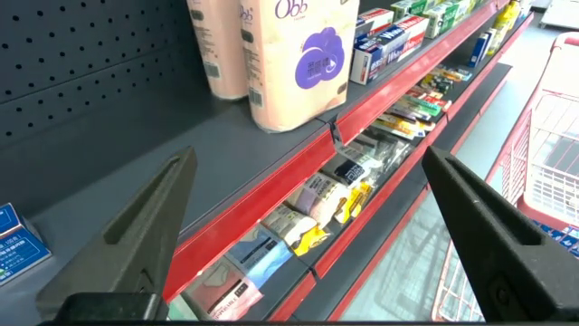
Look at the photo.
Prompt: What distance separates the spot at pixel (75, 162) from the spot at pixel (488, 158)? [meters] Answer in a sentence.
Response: The spot at pixel (75, 162) and the spot at pixel (488, 158) are 2.008 m apart.

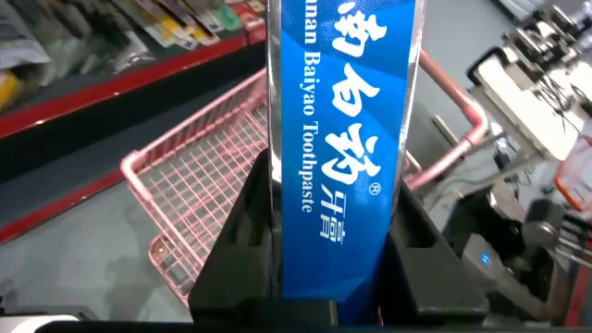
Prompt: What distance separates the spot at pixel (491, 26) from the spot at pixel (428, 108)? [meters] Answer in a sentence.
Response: The spot at pixel (491, 26) and the spot at pixel (428, 108) are 1.538 m apart.

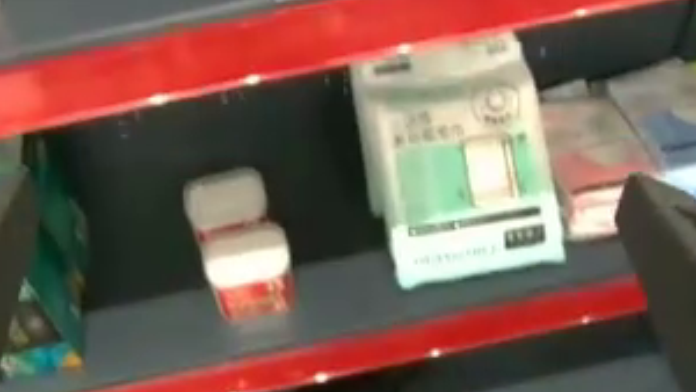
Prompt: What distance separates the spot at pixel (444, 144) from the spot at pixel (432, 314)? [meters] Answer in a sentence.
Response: The spot at pixel (444, 144) and the spot at pixel (432, 314) are 0.172 m apart.

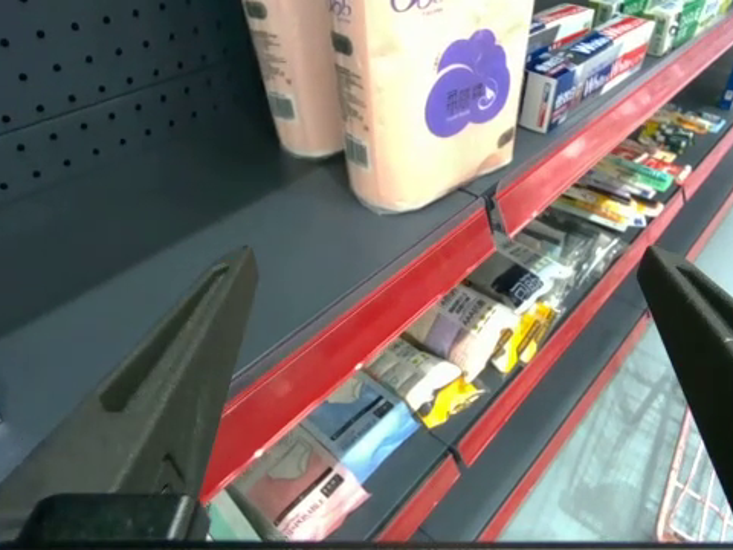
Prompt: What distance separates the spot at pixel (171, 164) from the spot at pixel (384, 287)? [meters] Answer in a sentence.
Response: The spot at pixel (171, 164) and the spot at pixel (384, 287) are 0.270 m apart.

